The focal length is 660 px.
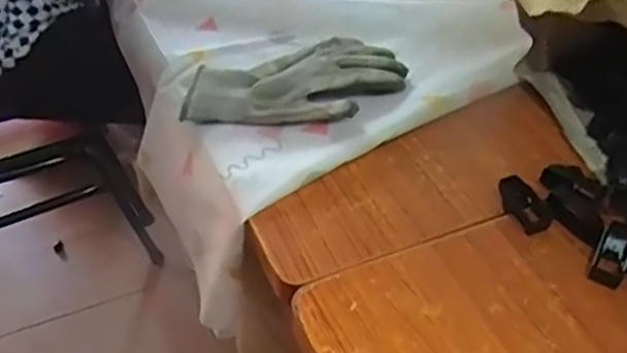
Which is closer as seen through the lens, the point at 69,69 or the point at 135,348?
the point at 69,69

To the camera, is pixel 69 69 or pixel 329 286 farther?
pixel 69 69

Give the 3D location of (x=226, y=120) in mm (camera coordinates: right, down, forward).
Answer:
(-79, -51, 606)

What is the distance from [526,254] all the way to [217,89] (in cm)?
31.6

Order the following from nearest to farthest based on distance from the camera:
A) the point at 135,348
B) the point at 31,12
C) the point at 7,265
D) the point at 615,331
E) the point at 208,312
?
the point at 615,331
the point at 208,312
the point at 31,12
the point at 135,348
the point at 7,265

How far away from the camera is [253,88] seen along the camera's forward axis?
24.71 inches

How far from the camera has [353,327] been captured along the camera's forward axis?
0.46m

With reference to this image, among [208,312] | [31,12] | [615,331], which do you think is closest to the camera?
[615,331]

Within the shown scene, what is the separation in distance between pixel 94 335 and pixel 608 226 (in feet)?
2.87

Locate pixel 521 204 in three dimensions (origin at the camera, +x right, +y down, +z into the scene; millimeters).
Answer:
(170, 23, 543)

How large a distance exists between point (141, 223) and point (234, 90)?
26.83 inches

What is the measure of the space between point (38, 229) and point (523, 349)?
1.03 m

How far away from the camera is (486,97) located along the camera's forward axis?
2.124 feet

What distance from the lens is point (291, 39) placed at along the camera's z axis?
2.391 feet

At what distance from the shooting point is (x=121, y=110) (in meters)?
1.08

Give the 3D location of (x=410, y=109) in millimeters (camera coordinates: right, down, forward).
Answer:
(92, -63, 629)

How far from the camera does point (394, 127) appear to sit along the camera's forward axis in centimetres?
61.0

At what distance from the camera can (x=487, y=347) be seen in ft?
1.49

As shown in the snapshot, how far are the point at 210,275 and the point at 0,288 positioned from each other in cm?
85.8

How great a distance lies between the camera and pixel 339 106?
0.60 metres

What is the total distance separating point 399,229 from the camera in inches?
21.04

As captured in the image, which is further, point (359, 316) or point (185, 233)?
point (185, 233)

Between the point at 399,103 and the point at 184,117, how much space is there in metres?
0.20
